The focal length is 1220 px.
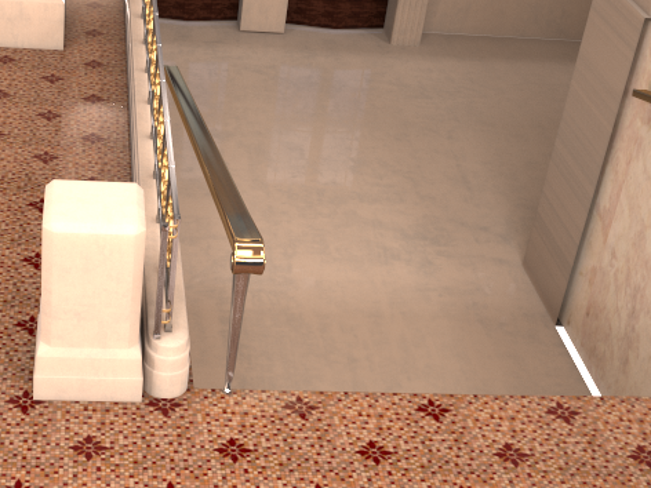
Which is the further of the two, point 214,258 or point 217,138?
point 217,138

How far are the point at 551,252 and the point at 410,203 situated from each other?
2019 mm

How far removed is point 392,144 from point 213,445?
9882 millimetres

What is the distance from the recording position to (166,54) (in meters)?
15.8

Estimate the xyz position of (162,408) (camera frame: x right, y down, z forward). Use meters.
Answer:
(-0.67, 0.67, 4.91)

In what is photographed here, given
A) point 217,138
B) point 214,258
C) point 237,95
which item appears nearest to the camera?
point 214,258

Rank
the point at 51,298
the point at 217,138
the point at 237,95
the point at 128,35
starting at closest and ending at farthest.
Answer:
the point at 51,298 < the point at 128,35 < the point at 217,138 < the point at 237,95

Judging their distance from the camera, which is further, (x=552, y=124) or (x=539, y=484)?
(x=552, y=124)

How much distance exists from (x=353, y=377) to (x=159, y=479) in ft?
19.2

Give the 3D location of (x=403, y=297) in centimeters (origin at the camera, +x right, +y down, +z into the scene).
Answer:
(72, 50, 1152)

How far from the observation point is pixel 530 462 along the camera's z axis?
4962 millimetres

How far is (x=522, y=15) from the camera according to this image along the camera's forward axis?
17.8m

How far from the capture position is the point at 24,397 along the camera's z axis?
4.84m

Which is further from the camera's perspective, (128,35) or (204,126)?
(128,35)

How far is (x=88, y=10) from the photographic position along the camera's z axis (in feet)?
28.3

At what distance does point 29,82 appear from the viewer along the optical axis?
7.46 meters

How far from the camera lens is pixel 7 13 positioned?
776 centimetres

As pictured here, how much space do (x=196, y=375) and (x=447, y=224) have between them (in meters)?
3.90

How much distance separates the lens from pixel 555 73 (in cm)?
1693

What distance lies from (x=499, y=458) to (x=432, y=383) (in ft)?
17.9

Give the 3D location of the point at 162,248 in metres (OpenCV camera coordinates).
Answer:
(-0.63, 0.02, 4.67)

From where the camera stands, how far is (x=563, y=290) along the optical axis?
1130cm

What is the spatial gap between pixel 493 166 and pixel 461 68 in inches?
114
